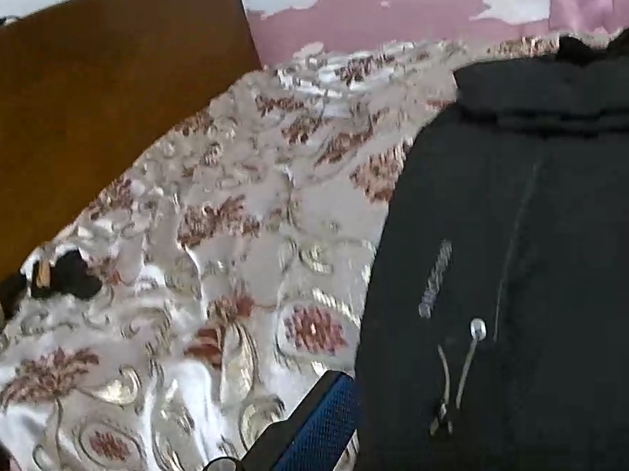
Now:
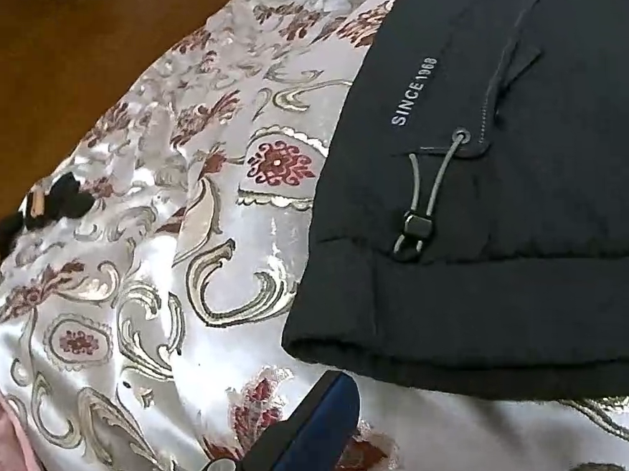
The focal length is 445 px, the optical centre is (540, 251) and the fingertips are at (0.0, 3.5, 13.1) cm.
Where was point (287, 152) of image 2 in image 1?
[321, 317]
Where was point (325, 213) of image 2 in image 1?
[367, 394]
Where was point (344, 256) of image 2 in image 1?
[390, 435]
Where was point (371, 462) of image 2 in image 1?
out of view
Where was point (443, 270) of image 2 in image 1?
[470, 448]
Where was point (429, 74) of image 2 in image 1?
[448, 262]
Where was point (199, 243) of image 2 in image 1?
[243, 392]
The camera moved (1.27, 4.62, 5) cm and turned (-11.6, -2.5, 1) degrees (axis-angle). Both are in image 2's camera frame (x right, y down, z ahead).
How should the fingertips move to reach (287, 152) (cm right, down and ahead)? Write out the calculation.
In image 1: (321, 317)
Lens distortion: too large to triangulate
Depth by eye ≈ 21.1 cm
Right of the camera ≈ -13.8 cm
Down from the camera ≈ -5.5 cm
From the fingertips = (right, down, depth) − fingertips = (-13.8, -5.5, 21.1) − (0.0, 3.5, 13.1) = (-13.8, -9.0, 8.0) cm
Between the fingers? no
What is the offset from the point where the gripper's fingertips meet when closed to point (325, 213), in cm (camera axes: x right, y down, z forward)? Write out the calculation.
In image 1: (367, 394)
Lens distortion: too large to triangulate
Depth by eye ≈ 16.9 cm
Right of the camera ≈ -8.9 cm
Down from the camera ≈ -1.6 cm
From the fingertips = (right, down, depth) − fingertips = (-8.9, -1.6, 16.9) − (0.0, 3.5, 13.1) = (-8.9, -5.1, 3.8) cm
Between the fingers? no
